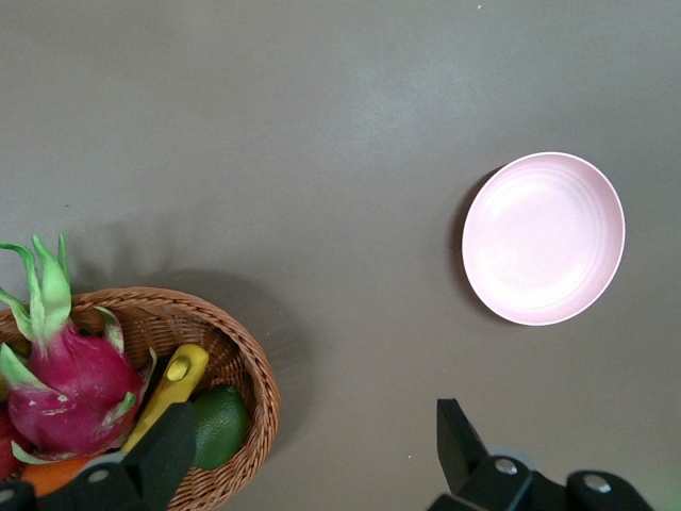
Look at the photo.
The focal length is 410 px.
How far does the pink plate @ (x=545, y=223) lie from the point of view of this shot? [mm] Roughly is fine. Around 476 millimetres
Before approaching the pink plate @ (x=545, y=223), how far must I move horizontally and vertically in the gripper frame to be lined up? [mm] 249 millimetres to the right, then 63 millimetres up
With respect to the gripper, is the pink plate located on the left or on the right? Right
